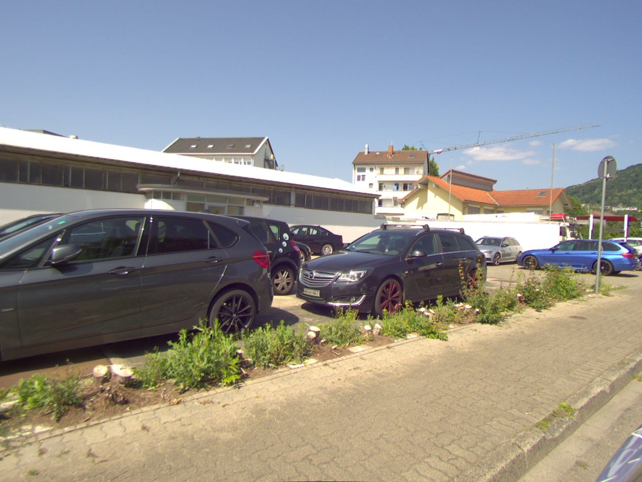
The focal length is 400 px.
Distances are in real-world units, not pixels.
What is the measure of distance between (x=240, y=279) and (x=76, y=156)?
13166mm

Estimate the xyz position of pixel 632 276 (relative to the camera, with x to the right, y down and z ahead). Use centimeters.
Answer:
(1202, 131, 1525)

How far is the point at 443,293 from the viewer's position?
7.59 meters

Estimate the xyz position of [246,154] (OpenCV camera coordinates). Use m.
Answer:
(-14.11, -15.93, 75.95)

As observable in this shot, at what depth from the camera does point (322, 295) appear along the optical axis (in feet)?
21.2

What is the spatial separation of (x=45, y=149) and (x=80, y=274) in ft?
43.6

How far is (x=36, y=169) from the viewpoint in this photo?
47.6 ft

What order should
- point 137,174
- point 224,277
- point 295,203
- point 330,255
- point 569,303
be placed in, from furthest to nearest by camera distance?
point 295,203, point 137,174, point 569,303, point 330,255, point 224,277

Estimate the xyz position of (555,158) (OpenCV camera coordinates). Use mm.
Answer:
(12969, -4405, 21882)

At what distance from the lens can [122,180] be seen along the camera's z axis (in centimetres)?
1636

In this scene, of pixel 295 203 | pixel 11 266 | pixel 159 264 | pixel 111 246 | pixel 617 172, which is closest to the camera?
pixel 11 266

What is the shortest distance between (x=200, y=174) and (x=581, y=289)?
15489 millimetres

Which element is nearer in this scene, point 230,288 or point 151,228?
point 151,228

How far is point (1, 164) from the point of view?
13865 millimetres

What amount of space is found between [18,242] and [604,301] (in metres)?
10.1

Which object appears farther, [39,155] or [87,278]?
[39,155]

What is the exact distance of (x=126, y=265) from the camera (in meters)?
4.18

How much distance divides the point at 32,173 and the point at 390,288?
14.3 meters

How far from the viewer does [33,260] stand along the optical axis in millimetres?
3758

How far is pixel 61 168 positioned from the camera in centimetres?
1500

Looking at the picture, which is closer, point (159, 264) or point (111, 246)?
point (159, 264)

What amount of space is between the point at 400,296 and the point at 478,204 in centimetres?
4586

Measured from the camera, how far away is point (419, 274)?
23.1ft
